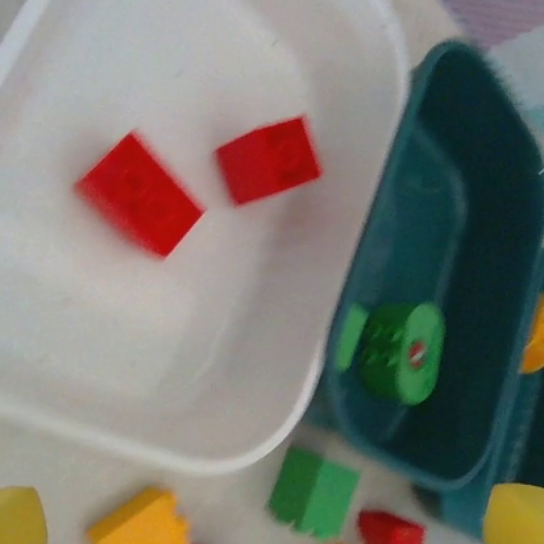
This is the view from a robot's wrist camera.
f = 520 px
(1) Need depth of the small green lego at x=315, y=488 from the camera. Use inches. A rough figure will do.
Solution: 11 in
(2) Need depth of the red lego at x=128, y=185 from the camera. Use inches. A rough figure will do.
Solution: 9 in
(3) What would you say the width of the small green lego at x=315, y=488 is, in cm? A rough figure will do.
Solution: 4 cm
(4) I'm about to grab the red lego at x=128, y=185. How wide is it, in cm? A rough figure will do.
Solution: 3 cm
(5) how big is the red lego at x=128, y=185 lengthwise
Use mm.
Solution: 47 mm
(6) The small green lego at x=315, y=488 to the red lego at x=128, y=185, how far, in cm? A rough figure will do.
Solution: 18 cm
